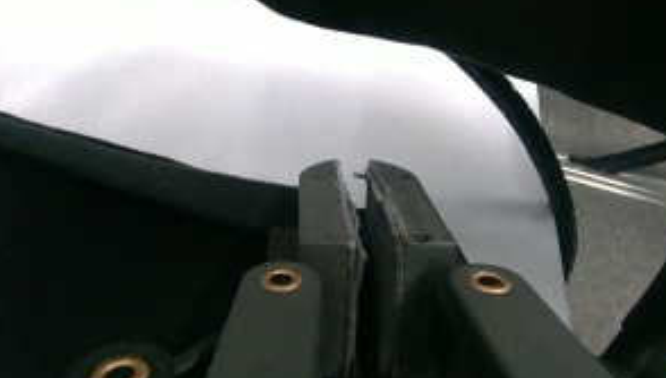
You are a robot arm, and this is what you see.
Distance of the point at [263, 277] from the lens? around 73 millimeters
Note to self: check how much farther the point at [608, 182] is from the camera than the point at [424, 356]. around 1140 millimeters
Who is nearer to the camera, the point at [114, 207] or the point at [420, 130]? the point at [114, 207]
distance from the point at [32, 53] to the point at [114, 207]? around 133 millimeters
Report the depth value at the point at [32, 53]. around 266 millimeters
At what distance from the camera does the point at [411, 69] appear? around 316 millimeters
